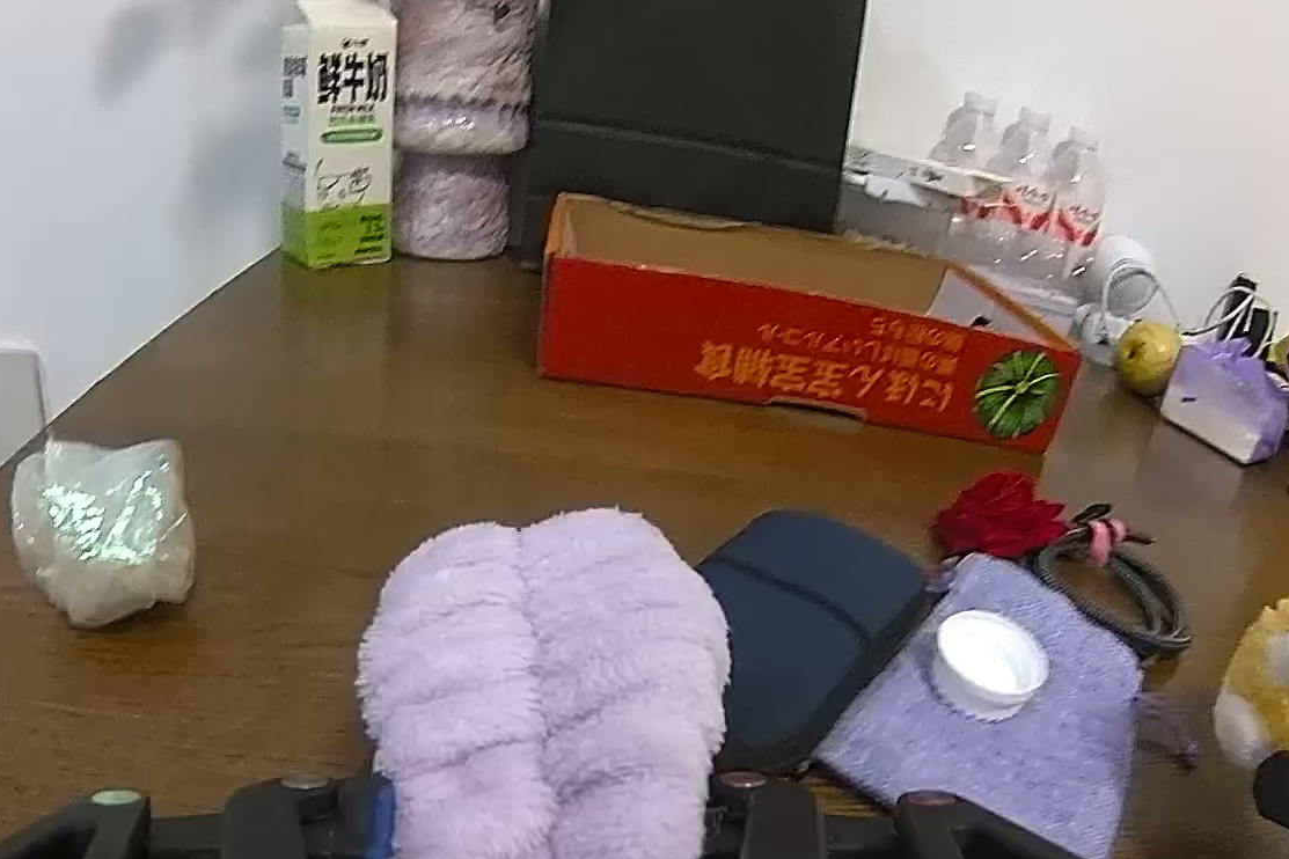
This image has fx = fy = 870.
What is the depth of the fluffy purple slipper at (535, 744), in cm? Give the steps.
True span ~ 4.7 cm
Edge pixels: (374, 740), (714, 749)
Span in the image = sqrt((714 - 374)**2 + (749 - 740)**2) = 340 px
Distance = focal length * true span / span in the image = 870 * 4.7 / 340 = 12.0 cm
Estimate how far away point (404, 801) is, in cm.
10.8
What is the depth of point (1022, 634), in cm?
26.4
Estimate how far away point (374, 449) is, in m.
0.389
